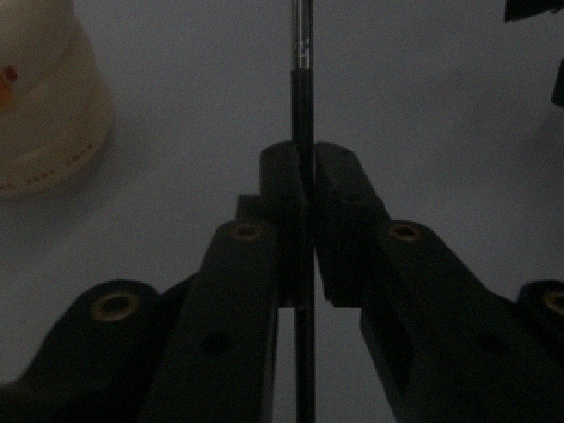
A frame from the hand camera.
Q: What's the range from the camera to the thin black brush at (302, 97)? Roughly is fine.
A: 4 inches
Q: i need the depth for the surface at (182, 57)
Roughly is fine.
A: 11 inches
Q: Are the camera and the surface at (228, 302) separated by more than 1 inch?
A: yes
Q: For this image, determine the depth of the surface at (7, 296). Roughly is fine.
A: 7 inches
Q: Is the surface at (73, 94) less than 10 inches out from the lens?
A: yes
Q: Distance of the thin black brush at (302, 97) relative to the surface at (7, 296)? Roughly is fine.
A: 7 inches
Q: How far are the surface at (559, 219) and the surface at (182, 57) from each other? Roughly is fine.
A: 11 inches
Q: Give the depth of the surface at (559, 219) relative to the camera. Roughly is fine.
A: 10 inches
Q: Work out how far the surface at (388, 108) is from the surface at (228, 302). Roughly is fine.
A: 10 inches
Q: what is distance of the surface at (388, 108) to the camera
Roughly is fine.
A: 11 inches
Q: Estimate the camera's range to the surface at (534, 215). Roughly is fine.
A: 10 inches
